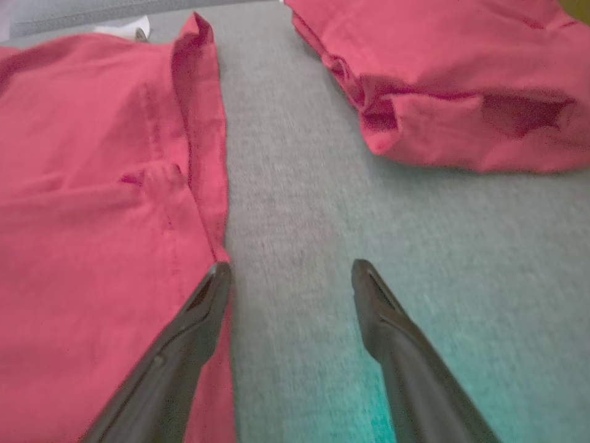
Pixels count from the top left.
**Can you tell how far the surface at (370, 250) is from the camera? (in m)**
0.117 metres.

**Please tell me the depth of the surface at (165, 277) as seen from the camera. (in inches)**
4.1 inches.

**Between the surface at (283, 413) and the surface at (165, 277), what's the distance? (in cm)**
6.0 centimetres.

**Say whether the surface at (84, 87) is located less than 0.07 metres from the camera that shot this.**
No.

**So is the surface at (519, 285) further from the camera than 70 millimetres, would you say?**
Yes.

